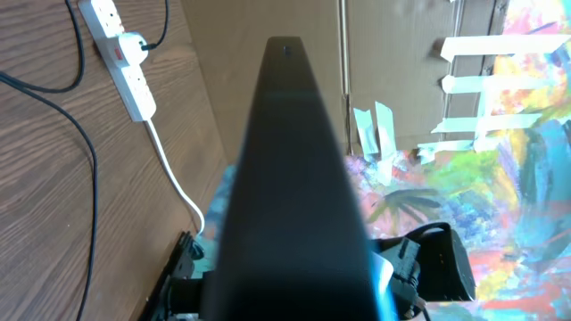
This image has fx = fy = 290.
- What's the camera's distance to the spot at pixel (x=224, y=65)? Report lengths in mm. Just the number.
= 888
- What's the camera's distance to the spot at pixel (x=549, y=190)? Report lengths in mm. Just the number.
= 1014
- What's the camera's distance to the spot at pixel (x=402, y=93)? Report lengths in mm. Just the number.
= 869
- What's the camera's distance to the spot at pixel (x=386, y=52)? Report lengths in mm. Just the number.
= 816
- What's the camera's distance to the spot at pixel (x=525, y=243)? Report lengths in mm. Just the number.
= 1148
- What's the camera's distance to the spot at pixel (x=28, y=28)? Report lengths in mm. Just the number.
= 363
